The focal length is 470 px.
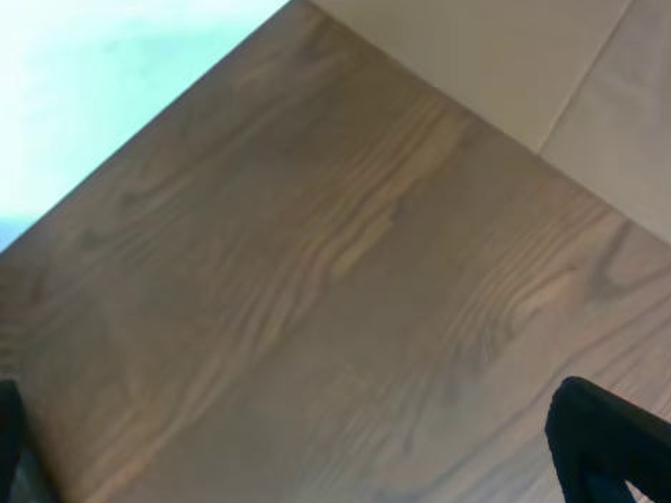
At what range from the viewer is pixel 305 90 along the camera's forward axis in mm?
630

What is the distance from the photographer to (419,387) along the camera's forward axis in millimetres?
496

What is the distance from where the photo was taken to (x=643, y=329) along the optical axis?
0.499 metres

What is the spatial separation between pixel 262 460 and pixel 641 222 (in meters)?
0.481

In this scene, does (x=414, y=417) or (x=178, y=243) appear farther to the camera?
(x=178, y=243)

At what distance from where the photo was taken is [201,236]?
573mm

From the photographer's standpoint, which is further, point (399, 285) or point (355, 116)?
point (355, 116)

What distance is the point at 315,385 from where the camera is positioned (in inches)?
19.89

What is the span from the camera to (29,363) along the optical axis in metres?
0.538

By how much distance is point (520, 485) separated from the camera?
461mm

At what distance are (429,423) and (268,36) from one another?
55.7 centimetres

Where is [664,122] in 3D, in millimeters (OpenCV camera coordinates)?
(281, -111, 423)

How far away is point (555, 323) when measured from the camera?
0.507 metres

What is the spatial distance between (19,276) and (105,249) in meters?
0.125

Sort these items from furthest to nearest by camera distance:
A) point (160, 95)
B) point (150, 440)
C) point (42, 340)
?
point (160, 95), point (42, 340), point (150, 440)

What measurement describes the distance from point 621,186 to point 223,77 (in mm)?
511

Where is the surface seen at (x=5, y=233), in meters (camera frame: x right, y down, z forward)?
(-0.440, -0.024, 0.577)

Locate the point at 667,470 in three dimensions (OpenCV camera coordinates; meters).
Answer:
(0.048, 0.032, 0.072)

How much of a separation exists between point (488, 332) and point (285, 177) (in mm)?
300

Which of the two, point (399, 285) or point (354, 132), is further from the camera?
point (354, 132)

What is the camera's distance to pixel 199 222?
0.580 m

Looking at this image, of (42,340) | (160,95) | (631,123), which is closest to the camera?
(631,123)

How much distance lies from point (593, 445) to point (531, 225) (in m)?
0.491
